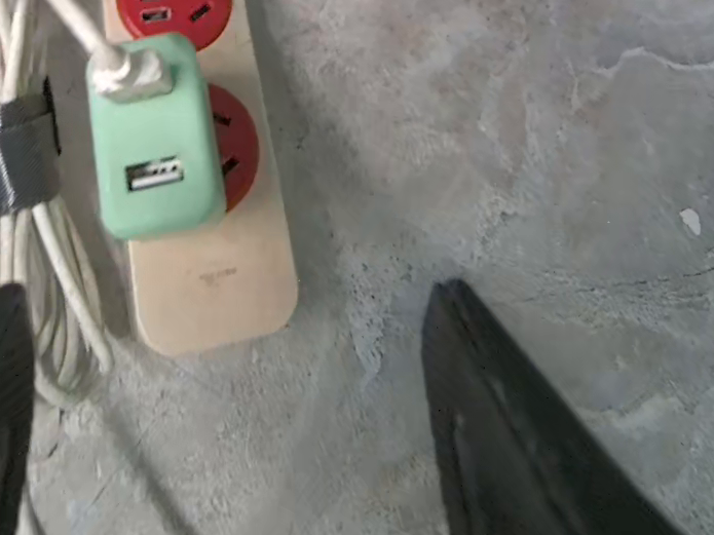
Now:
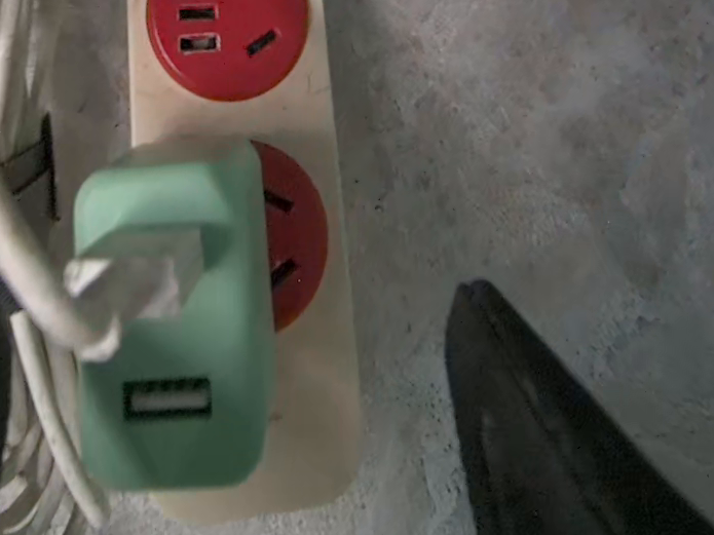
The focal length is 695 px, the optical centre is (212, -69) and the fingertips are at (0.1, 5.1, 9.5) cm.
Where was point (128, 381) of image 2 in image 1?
[128, 165]
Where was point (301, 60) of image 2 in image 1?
[229, 24]
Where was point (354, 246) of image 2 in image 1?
[283, 173]
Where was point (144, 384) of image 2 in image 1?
[139, 167]
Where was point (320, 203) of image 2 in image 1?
[251, 122]
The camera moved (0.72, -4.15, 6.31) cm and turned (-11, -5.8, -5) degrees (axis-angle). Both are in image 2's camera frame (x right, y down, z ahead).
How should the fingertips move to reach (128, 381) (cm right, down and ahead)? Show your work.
Same point in image 1: (128, 165)
Lens distortion: small
With the camera's turn undone = (128, 165) rotated by (11, 5.8, 5) degrees = (188, 18)
Disparity in y = 18 - 381 = -363 px
Pixels from centre = 18 - (-69) = 87 px
Depth = (focal length × move down - pixels from centre × move ahead) / disparity = (695 × (-4.15) - 87 × 6.31) / (-363) = (-2884.25 - 548.97) / (-363) = -3433.22 / (-363) = 9.5 cm
Right of the camera ≈ -1.2 cm
Down from the camera ≈ 5.7 cm
Offset = (right, down, depth) - fingertips = (-1.2, 5.7, 9.5) - (0.1, 5.1, 9.5) = (-1.3, 0.6, 0.0) cm
Between the fingers? yes
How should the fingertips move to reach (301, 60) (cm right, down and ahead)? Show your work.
Same point in image 1: (229, 24)
Lens distortion: small
With the camera's turn undone = (229, 24) rotated by (11, 5.8, 5) degrees = (297, -106)
Disparity in y = -106 - 60 = -166 px
Pixels from centre = -106 - (-69) = -37 px
Depth = (focal length × move down - pixels from centre × move ahead) / disparity = (695 × (-4.15) - (-37) × 6.31) / (-166) = (-2884.25 - (-233.47)) / (-166) = -2650.78 / (-166) = 16.0 cm
Right of the camera ≈ 2.0 cm
Down from the camera ≈ 2.8 cm
Offset = (right, down, depth) - fingertips = (2.0, 2.8, 16.0) - (0.1, 5.1, 9.5) = (1.9, -2.3, 6.5) cm
Between the fingers? no
